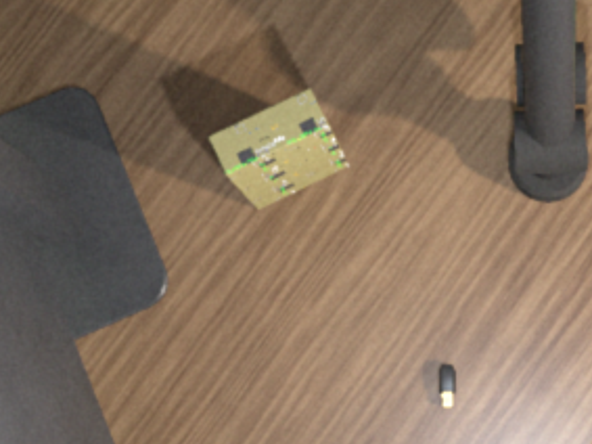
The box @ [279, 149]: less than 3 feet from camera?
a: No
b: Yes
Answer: a
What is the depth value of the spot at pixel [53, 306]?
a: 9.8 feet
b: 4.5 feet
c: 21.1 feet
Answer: b
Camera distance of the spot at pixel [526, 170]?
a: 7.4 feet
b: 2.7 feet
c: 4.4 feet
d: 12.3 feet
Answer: c
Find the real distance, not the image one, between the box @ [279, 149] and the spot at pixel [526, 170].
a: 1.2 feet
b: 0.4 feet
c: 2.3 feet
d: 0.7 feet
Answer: d
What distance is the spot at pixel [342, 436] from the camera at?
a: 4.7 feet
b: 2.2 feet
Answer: a
